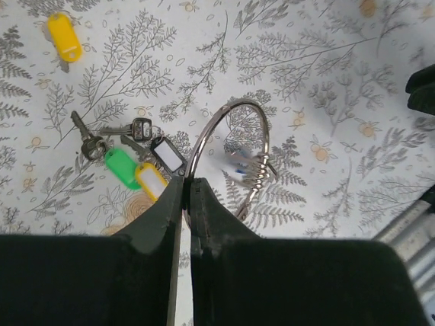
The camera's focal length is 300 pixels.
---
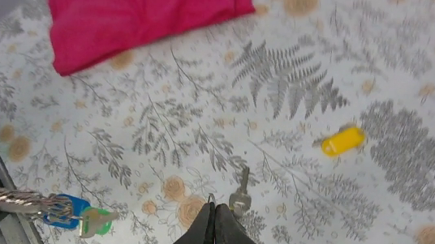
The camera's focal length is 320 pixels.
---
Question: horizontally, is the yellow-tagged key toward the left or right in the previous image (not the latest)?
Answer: left

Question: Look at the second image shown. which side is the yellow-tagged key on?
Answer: right

